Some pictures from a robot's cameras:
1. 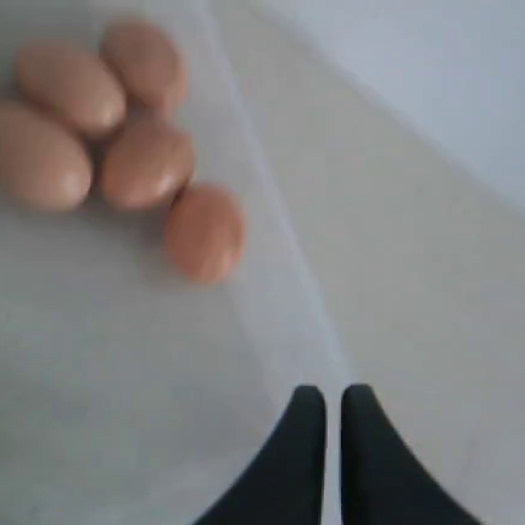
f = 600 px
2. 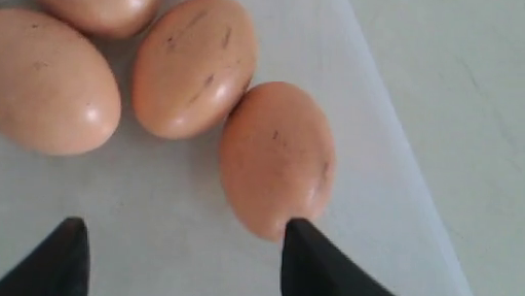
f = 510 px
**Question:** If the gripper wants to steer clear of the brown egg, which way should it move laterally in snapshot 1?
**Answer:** right

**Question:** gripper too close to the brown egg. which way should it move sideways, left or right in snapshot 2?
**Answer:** right

